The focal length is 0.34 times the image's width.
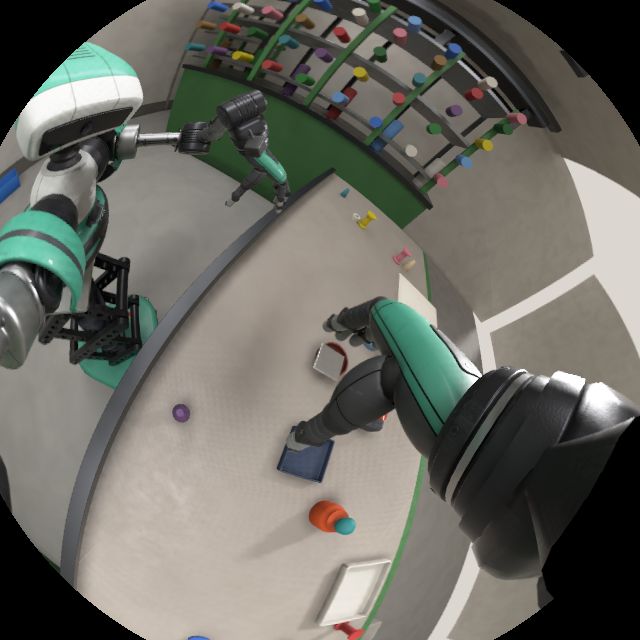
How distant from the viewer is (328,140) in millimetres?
1556

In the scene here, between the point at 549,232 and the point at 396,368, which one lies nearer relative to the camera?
the point at 396,368

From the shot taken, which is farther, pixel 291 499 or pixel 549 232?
pixel 549 232

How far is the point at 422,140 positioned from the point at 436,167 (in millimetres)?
2073

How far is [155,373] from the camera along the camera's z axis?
1.310 ft

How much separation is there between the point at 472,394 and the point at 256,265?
2.334 feet

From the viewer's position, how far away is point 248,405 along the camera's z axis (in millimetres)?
497

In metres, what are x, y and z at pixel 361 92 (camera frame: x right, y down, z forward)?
(0.710, -3.892, 2.251)

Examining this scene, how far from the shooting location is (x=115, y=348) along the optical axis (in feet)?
2.232

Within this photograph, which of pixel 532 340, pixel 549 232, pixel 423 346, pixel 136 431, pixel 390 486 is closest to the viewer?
pixel 423 346

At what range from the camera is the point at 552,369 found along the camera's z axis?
3.039 metres

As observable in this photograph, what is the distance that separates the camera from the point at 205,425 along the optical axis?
418 millimetres

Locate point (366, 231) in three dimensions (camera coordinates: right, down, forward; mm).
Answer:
(280, -533, 1229)

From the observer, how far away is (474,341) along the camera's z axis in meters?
4.114

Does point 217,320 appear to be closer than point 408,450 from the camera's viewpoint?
Yes

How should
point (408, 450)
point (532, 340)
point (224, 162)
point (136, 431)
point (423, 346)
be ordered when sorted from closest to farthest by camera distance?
1. point (423, 346)
2. point (136, 431)
3. point (408, 450)
4. point (224, 162)
5. point (532, 340)

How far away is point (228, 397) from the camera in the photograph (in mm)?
478

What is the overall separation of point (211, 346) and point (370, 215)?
3.526 feet

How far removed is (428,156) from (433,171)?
207.1 centimetres

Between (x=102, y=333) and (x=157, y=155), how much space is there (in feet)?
8.548

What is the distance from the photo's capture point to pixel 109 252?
103.9 cm

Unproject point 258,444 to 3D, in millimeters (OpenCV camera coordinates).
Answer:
(-151, 306, 465)

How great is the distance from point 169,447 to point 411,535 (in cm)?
253.7
